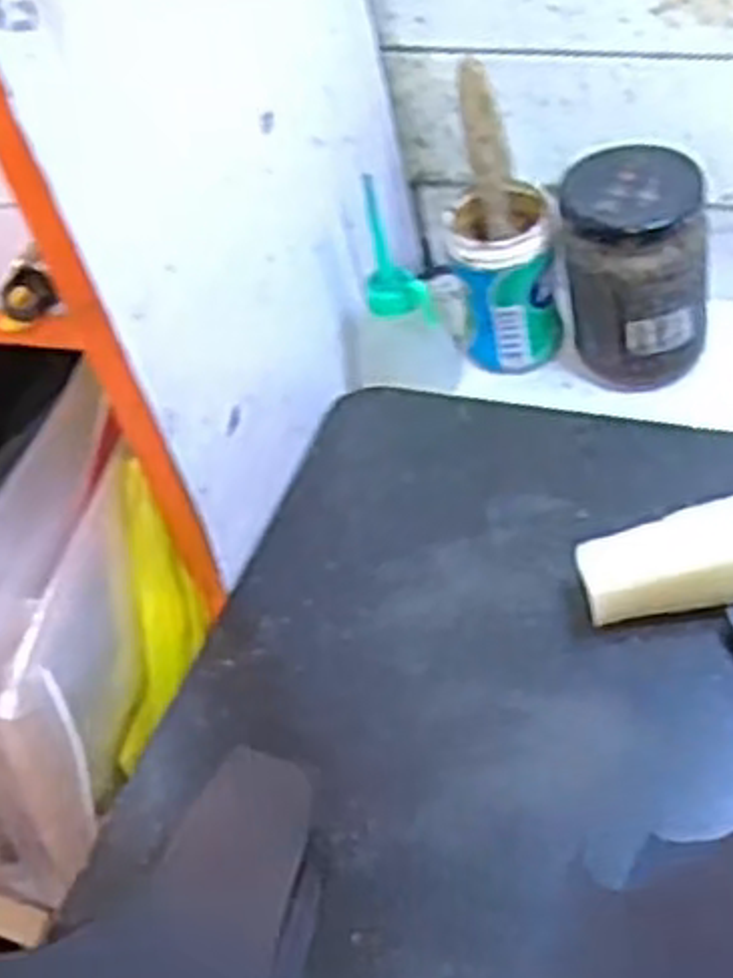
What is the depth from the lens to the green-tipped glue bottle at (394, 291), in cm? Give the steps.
Opposite edges: (373, 177), (367, 384)
Real span across the view ≈ 9.7 cm
Span in the image = sqrt((373 - 367)^2 + (384 - 177)^2) = 207 px
Focal length ≈ 1280 px
Distance from the camera = focal length * real span / span in the image = 1280 * 9.7 / 207 = 60.0 cm
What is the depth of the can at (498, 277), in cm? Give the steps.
Opposite edges: (512, 183), (531, 371)
Real span across the view ≈ 9.2 cm
Span in the image = sqrt((531 - 512)^2 + (371 - 183)^2) = 189 px
Distance from the camera = focal length * real span / span in the image = 1280 * 9.2 / 189 = 62.3 cm
